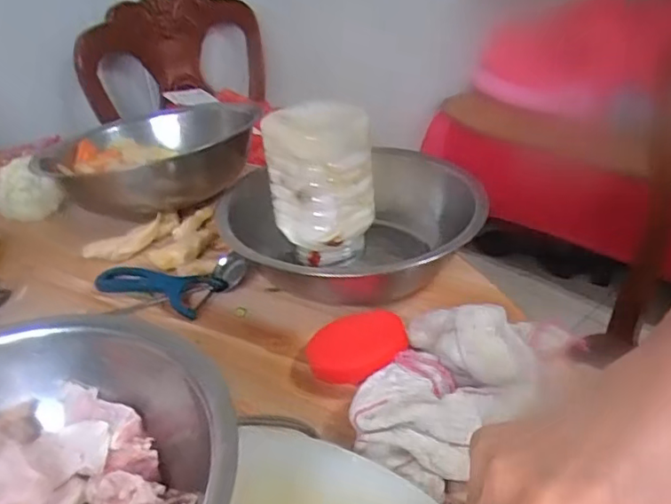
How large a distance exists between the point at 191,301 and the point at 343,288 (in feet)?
0.532

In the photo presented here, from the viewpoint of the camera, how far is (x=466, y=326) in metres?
0.465

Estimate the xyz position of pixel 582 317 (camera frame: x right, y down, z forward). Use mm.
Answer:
(682, 180, 1626)

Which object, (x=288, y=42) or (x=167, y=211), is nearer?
(x=167, y=211)

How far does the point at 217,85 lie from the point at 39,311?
0.811 metres

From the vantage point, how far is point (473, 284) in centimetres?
62.0

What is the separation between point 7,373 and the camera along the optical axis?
1.348ft

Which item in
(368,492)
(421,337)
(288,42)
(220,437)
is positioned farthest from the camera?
(288,42)

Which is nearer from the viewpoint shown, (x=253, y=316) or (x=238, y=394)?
(x=238, y=394)

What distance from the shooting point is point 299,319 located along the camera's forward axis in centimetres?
58.0

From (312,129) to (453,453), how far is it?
324 millimetres

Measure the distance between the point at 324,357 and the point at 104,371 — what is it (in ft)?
0.557

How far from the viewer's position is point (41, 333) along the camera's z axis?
41.2 cm

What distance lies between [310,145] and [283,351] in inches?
7.80

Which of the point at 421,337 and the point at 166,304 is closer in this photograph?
the point at 421,337

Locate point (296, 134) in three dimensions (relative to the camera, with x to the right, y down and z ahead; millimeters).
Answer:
(-38, -115, 575)

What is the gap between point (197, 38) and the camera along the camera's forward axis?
118.2 centimetres

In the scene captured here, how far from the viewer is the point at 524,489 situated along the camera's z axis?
206 millimetres

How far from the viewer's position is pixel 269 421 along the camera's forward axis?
445mm

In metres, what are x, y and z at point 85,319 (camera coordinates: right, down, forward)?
(-0.179, 0.049, 0.422)

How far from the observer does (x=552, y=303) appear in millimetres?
1674

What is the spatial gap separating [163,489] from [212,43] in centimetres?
104.9

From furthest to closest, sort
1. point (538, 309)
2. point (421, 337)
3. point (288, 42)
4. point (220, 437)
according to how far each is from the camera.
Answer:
point (538, 309) → point (288, 42) → point (421, 337) → point (220, 437)
